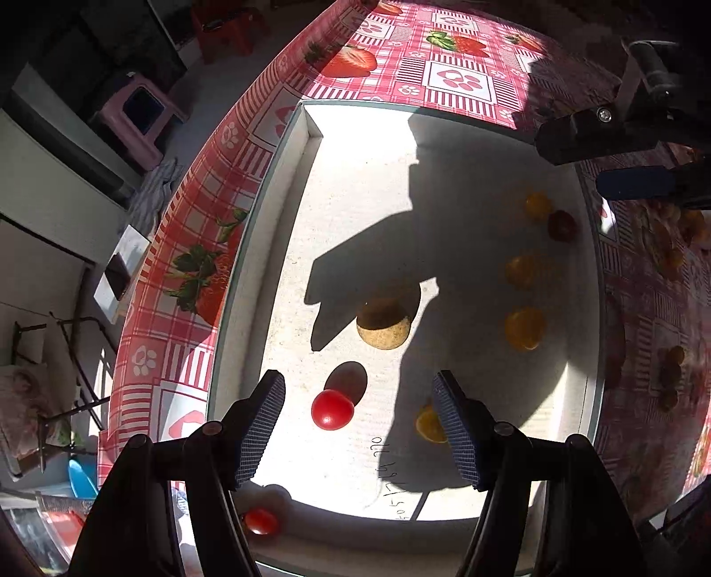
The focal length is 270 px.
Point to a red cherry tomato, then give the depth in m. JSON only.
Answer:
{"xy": [331, 409], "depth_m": 0.125}

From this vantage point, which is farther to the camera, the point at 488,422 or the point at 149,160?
the point at 149,160

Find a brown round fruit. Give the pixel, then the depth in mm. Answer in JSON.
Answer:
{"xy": [383, 323], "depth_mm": 129}

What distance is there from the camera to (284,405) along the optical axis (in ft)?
0.468

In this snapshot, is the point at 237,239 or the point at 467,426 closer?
the point at 467,426

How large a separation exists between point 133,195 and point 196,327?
4.269 feet

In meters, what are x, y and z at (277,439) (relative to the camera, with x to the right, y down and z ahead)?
(-0.046, 0.078, 0.139)

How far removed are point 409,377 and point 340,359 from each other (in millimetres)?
39

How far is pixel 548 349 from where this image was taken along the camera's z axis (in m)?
0.140

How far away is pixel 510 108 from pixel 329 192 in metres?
0.207

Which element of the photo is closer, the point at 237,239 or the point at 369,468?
the point at 369,468

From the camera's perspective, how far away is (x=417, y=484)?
0.129 meters

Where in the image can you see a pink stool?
(137,115)

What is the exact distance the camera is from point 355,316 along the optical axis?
15.1 cm

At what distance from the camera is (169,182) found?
2.871 ft

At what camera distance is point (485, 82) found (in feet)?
0.652

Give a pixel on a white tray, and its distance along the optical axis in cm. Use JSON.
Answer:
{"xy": [285, 213], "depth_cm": 16.8}

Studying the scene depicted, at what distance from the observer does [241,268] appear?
131 mm

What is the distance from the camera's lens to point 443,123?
15.1 centimetres

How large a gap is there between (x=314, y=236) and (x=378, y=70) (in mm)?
207

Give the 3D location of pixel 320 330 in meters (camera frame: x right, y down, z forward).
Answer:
(-0.021, 0.015, 0.151)
